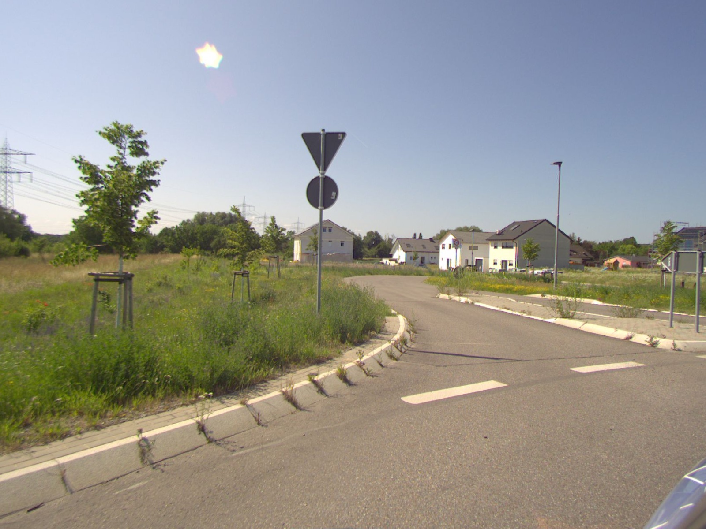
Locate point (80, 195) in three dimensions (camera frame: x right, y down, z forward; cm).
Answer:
(-507, -122, 804)

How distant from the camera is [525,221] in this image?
7521cm

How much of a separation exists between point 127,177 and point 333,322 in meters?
4.23

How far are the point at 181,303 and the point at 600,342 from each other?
637 inches

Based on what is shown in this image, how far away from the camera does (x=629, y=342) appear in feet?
27.9

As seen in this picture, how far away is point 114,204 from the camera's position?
716cm

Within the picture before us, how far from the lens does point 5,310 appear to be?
1312 cm

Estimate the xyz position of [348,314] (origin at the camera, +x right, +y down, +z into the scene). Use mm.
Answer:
(-71, 798, 7314)

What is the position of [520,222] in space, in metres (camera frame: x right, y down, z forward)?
(28.68, -6.83, 75.08)

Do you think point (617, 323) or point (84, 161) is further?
point (617, 323)

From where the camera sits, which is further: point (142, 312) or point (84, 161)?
point (142, 312)

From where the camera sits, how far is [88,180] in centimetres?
752

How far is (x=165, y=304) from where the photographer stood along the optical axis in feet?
56.4

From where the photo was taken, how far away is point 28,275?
73.1 ft

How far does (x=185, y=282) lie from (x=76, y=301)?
924cm

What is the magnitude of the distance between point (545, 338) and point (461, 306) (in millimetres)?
6108

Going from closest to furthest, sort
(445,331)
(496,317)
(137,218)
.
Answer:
(137,218)
(445,331)
(496,317)

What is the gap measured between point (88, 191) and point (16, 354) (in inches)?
137

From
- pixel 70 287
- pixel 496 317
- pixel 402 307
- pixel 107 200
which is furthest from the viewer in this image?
pixel 70 287

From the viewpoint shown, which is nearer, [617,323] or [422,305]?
[617,323]

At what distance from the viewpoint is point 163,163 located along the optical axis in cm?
788

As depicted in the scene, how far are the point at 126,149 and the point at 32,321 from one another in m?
6.99

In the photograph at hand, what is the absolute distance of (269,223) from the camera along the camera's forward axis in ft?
100
